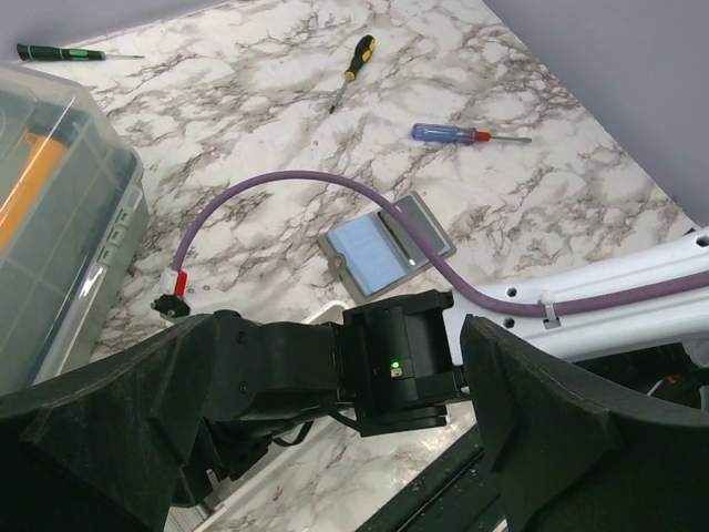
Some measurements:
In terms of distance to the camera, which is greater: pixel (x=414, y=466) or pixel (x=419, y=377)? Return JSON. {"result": "pixel (x=414, y=466)"}
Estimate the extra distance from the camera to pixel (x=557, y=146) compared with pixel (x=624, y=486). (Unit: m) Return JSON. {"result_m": 0.635}
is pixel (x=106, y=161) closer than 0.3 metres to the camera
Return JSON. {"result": false}
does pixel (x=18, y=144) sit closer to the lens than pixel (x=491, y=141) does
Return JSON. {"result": true}
